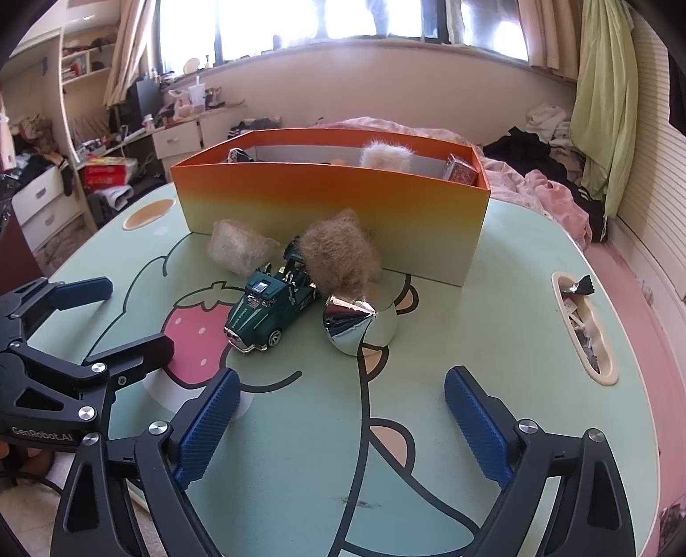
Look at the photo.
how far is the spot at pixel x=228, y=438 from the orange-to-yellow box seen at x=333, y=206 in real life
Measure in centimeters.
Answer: ~13.7 centimeters
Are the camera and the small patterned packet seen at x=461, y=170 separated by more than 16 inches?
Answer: no
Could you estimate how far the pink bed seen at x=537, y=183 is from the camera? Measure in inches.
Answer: It's about 22.2 inches away.
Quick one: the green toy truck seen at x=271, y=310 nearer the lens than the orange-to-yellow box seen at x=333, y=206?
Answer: yes
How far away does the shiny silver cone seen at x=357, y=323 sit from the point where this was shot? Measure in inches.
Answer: Close to 4.7 inches.
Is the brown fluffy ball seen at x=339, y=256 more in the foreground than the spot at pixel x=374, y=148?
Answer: yes
